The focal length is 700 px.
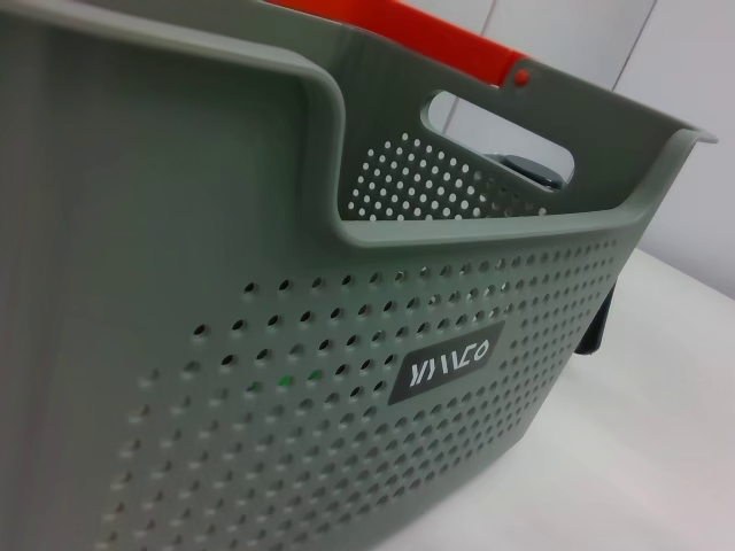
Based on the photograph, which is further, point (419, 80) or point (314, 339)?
point (419, 80)

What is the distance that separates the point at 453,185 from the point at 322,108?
1.046 ft

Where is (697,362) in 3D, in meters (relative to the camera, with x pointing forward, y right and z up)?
(0.609, 0.291, -0.071)

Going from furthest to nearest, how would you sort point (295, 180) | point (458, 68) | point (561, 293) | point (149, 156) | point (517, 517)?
1. point (458, 68)
2. point (517, 517)
3. point (561, 293)
4. point (295, 180)
5. point (149, 156)

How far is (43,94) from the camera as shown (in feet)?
0.365

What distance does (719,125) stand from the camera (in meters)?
0.839

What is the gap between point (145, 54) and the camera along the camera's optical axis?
0.112 meters

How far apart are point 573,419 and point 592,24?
486 mm

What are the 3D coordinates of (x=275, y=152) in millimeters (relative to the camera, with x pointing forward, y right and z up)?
(140, -17, 26)

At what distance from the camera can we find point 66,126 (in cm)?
11.5

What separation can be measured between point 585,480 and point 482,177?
0.188 metres

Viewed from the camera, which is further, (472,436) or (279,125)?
(472,436)

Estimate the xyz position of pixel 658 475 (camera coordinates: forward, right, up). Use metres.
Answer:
(0.424, 0.179, -0.118)

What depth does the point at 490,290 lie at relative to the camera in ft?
0.787

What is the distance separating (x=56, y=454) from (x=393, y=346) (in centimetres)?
9.8

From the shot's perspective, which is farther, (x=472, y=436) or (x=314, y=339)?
(x=472, y=436)

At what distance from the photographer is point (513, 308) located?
0.848 feet

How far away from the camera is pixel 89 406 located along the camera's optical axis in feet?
0.486

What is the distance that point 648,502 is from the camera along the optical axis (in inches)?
15.58

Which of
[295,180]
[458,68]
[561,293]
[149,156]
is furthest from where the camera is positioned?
[458,68]

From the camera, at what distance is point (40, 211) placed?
0.399 feet
